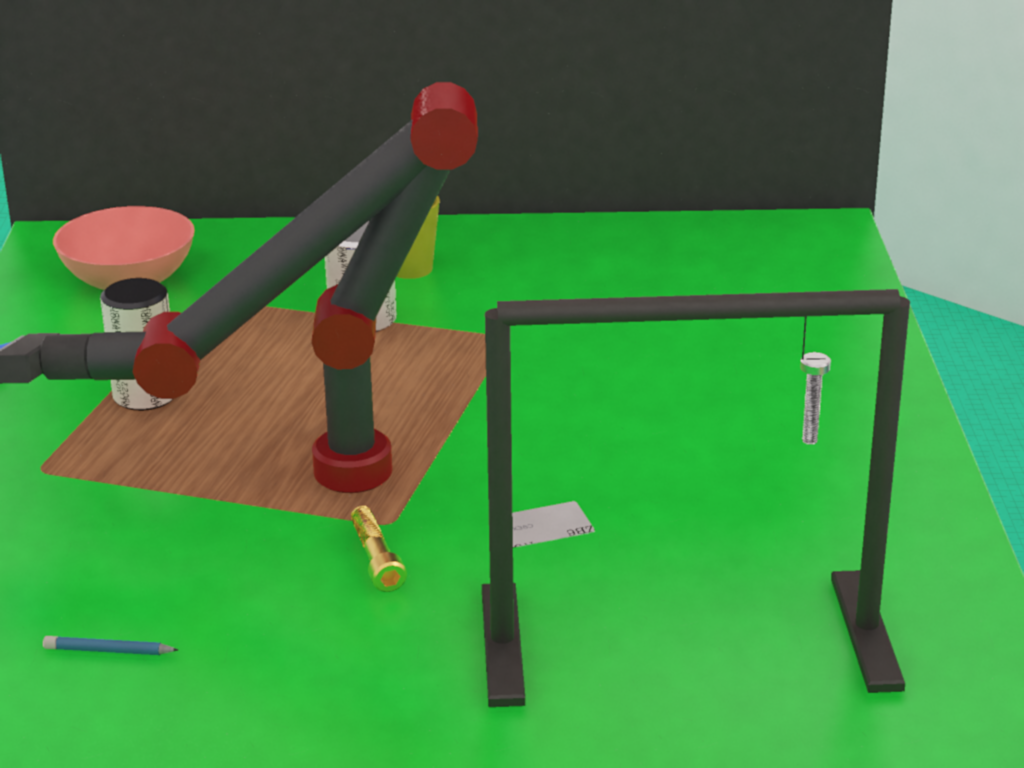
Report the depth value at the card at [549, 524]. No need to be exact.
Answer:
Approximately 1.8 m
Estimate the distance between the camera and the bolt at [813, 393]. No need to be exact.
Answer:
Approximately 1.5 m
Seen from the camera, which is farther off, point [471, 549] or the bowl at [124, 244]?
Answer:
The bowl at [124, 244]
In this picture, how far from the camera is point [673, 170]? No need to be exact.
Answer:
Approximately 2.4 m
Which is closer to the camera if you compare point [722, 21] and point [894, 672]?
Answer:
Point [894, 672]
